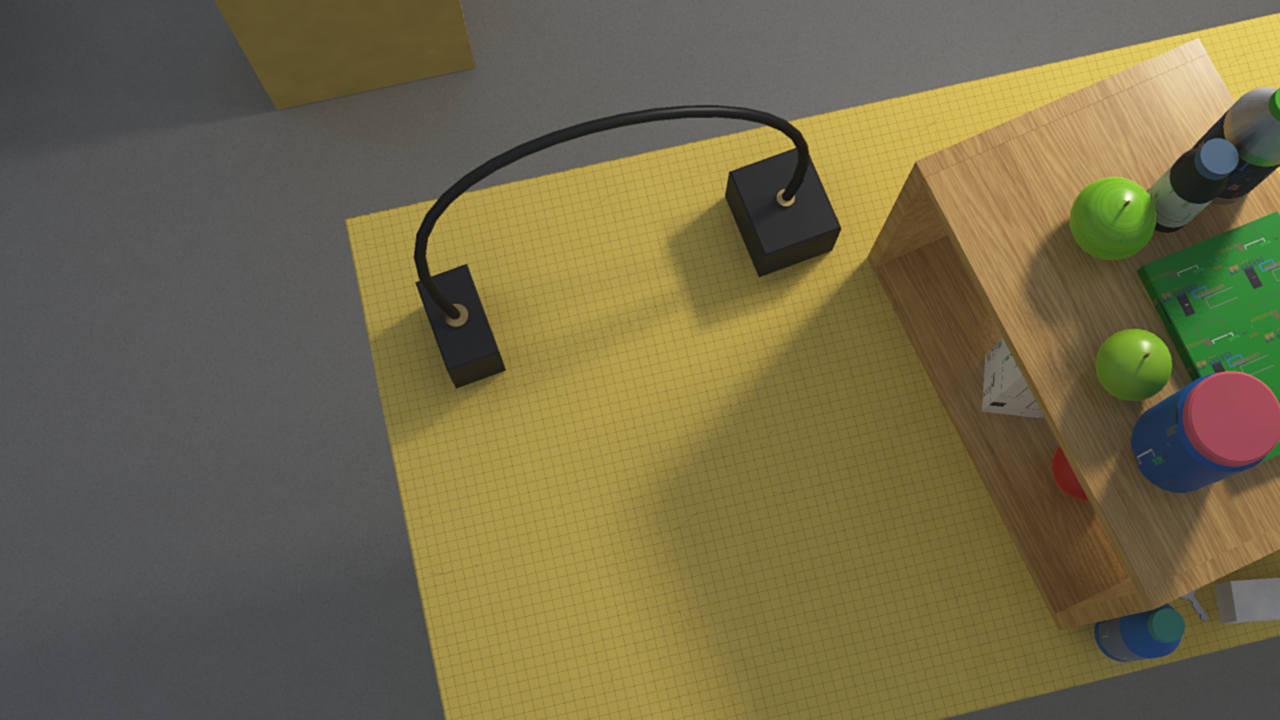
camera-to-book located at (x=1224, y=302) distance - 1.26 m
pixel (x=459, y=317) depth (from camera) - 1.46 m
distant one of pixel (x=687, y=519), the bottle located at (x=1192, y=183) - pixel (x=687, y=519)
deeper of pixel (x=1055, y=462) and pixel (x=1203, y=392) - pixel (x=1055, y=462)
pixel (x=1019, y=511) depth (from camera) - 1.49 m
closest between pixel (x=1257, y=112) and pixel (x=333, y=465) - pixel (x=1257, y=112)
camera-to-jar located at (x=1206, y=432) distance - 1.11 m
